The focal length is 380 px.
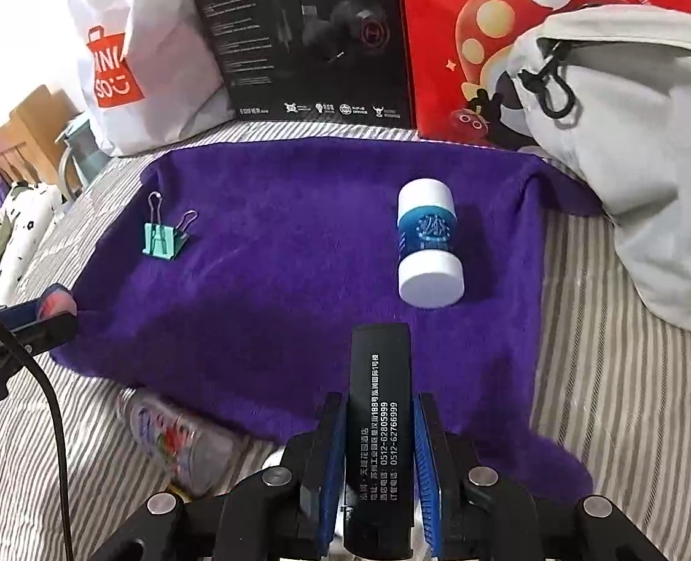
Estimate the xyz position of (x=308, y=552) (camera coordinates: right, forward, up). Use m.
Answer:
(-0.009, 0.060, -0.053)

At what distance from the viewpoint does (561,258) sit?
0.727 feet

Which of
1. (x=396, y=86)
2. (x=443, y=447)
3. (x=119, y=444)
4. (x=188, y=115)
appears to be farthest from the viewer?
(x=188, y=115)

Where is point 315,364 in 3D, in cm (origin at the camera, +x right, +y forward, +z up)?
(-1.7, 21.0, -4.7)

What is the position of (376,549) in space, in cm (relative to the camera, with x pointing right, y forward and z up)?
(0.8, 9.3, -8.1)

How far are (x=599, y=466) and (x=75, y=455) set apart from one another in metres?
0.346

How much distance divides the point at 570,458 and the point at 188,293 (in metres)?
0.261

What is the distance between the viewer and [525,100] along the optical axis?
204 millimetres

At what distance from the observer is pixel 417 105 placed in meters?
0.305

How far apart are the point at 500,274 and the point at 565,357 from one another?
64 millimetres

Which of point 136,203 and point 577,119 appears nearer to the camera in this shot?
point 577,119

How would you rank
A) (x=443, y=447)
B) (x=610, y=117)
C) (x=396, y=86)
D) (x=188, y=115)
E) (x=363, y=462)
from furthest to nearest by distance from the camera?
(x=188, y=115)
(x=396, y=86)
(x=610, y=117)
(x=363, y=462)
(x=443, y=447)

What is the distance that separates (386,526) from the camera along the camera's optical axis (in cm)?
9.6

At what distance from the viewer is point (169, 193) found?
0.326 m

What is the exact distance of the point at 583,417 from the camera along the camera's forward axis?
0.162 meters

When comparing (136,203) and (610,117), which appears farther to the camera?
(136,203)

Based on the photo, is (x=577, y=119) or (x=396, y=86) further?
(x=396, y=86)

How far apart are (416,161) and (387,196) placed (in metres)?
0.034

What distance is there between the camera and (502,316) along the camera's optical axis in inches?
7.90

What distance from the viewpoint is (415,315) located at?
0.702ft

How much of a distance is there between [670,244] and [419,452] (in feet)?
0.570

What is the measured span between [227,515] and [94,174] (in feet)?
2.072

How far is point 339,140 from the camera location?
277 mm
